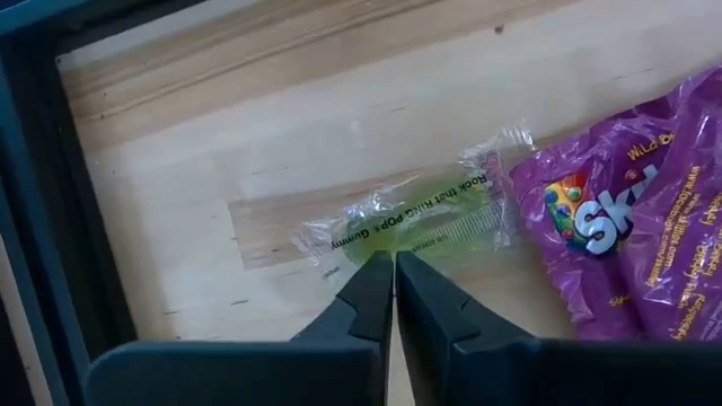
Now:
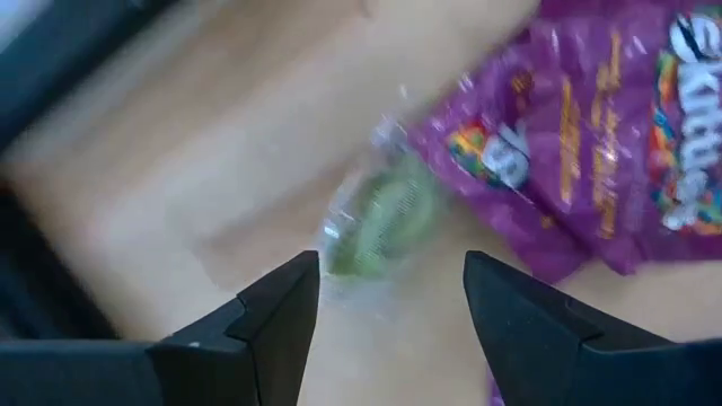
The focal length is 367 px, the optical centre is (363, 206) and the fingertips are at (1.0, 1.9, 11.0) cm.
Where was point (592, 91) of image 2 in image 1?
[718, 188]
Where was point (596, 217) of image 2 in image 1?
[672, 311]
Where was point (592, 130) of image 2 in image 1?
[704, 227]
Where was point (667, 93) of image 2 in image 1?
out of view
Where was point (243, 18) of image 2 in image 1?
out of view
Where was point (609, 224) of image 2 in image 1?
[685, 326]
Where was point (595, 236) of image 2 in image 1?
[663, 330]
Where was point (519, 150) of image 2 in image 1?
[611, 219]
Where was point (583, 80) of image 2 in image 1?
[712, 174]
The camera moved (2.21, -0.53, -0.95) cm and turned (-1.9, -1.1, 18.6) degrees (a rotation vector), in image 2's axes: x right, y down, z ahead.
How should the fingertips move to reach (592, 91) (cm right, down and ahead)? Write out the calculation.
Match in image 1: (718, 188)
Lens distortion: small
With the camera's turn undone = (718, 188) rotated by (1.9, 1.1, -18.6) degrees = (707, 59)
Parallax in x = 707 - 592 = 115 px
Pixels from centre = 707 - 363 = 344 px
Depth = (focal length * move right - pixels from centre * move ahead) / parallax = (367 * 2.21 - 344 * (-0.95)) / 115 = (811.07 - (-326.8)) / 115 = 1137.87 / 115 = 9.9 cm
Right of the camera = (x - centre x) * depth / focal length = (592 - 363) * 9.9 / 367 = 6.2 cm
Down from the camera = (y - centre y) * depth / focal length = (91 - 206) * 9.9 / 367 = -3.1 cm
Offset = (right, down, depth) - fingertips = (6.2, -3.1, 9.9) - (1.0, 1.9, 11.0) = (5.2, -5.0, -1.1) cm
Would closing now pinch that exact spot? no
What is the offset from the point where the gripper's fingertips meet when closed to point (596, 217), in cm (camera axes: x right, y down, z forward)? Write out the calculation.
Match in image 1: (672, 311)
Lens distortion: small
With the camera's turn undone = (672, 311) rotated by (1.9, 1.1, -18.6) degrees = (699, 194)
Parallax in x = 699 - 596 = 103 px
Pixels from centre = 699 - 363 = 336 px
Depth = (focal length * move right - pixels from centre * move ahead) / parallax = (367 * 2.21 - 336 * (-0.95)) / 103 = (811.07 - (-319.2)) / 103 = 1130.27 / 103 = 11.0 cm
Right of the camera = (x - centre x) * depth / focal length = (596 - 363) * 11.0 / 367 = 7.0 cm
Down from the camera = (y - centre y) * depth / focal length = (217 - 206) * 11.0 / 367 = 0.3 cm
Offset = (right, down, depth) - fingertips = (7.0, 0.3, 11.0) - (1.0, 1.9, 11.0) = (6.0, -1.6, 0.0) cm
Would closing now pinch that exact spot? no
